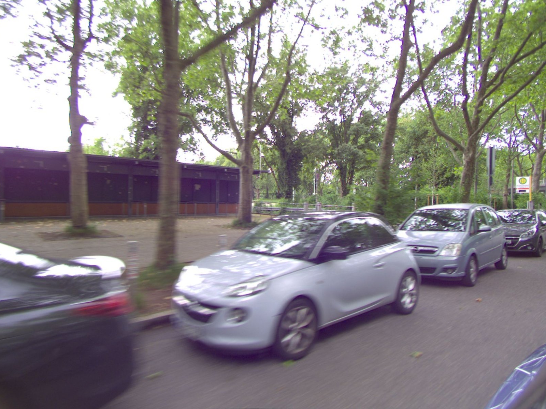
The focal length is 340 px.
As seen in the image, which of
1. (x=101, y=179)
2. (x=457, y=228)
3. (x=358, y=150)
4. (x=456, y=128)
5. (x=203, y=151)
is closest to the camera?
(x=457, y=228)

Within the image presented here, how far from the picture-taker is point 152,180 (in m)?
21.3

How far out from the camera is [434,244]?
6.83 metres

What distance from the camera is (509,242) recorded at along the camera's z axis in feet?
29.2

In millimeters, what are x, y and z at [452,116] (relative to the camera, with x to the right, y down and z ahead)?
(17643, -8371, 34359)

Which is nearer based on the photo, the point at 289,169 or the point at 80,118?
the point at 80,118

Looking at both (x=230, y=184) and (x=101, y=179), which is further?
(x=230, y=184)

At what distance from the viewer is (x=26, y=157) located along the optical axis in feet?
56.4

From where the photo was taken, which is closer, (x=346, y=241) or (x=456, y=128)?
(x=346, y=241)

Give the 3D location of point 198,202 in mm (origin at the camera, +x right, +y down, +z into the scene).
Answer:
(-5334, -156, 23726)

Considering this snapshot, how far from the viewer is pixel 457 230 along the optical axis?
6980 millimetres

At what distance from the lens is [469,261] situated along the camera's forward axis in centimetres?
659

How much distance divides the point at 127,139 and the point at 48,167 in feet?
52.9

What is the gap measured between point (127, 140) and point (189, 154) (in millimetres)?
5336

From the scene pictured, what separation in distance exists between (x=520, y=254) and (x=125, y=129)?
3035cm

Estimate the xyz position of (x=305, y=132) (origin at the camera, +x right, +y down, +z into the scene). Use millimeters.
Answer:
(3368, -7346, 36078)

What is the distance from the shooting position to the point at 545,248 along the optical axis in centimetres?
1248

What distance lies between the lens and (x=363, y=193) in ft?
35.6

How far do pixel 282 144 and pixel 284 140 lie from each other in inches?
45.0

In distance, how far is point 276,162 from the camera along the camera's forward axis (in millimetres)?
41326

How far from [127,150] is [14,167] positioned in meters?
11.6

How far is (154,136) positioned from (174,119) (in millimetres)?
24282

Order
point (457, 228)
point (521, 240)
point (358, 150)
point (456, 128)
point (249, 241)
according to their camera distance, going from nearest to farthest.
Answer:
1. point (249, 241)
2. point (457, 228)
3. point (521, 240)
4. point (358, 150)
5. point (456, 128)
